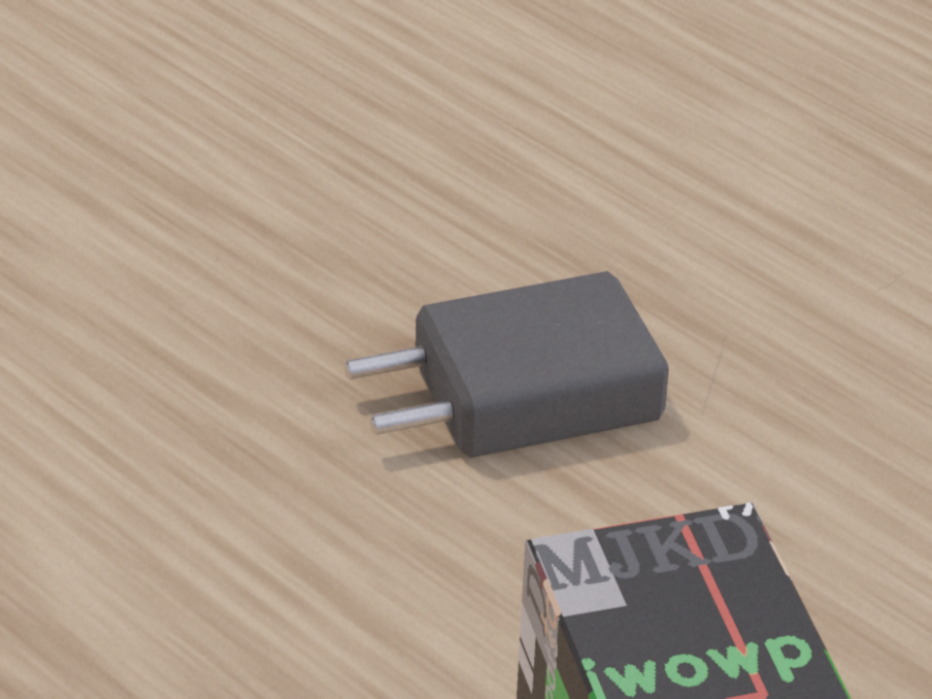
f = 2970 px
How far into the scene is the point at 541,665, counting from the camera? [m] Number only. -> 0.500
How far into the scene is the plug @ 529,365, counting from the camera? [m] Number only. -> 0.637
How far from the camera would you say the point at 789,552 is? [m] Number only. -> 0.620
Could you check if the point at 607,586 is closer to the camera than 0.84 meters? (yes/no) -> yes
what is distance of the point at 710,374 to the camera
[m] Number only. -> 0.664
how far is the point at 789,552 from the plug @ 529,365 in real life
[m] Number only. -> 0.069
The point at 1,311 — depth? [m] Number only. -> 0.674
